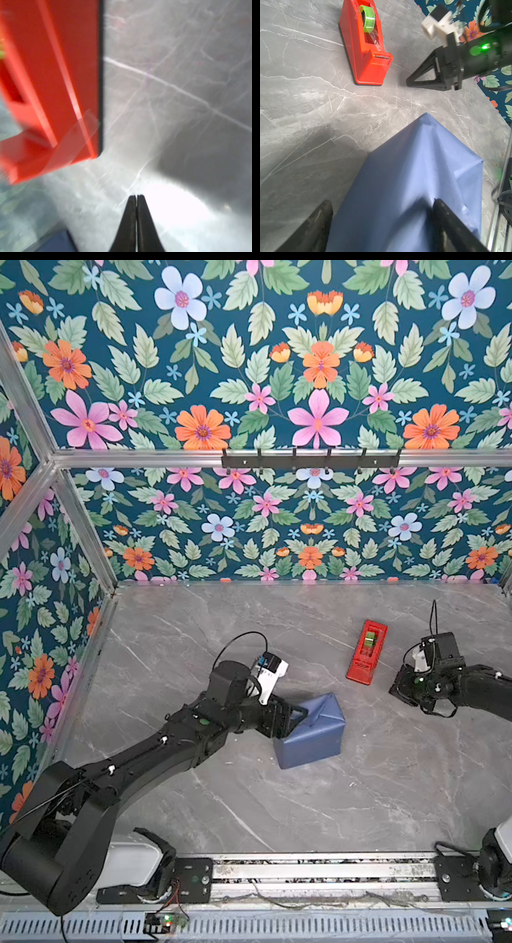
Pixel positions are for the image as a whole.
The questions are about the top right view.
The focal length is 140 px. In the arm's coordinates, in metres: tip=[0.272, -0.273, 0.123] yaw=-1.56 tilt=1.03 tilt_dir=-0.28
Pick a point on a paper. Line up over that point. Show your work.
Paper: at (409, 185)
Spot straight below the gripper: (381, 208)
Error right in the image: about 0.013 m
Error up in the image: about 0.012 m
Image right, in the arm's axes = (cos(yaw), sin(yaw)) = (cos(-1.56), sin(-1.56)) = (0.011, -1.000)
Image up, in the arm's axes = (-sin(yaw), cos(yaw)) = (1.000, 0.011)
Move = error right * image right + error up * image up = 0.013 * (0.011, -1.000) + 0.012 * (1.000, 0.011) = (0.012, -0.013) m
New position = tip + move = (0.272, -0.273) + (0.012, -0.013) = (0.284, -0.286) m
Distance to move = sqrt(0.012^2 + (-0.013)^2) = 0.018 m
Lined up to begin with (within 0.02 m)? 0.018 < 0.02, so yes
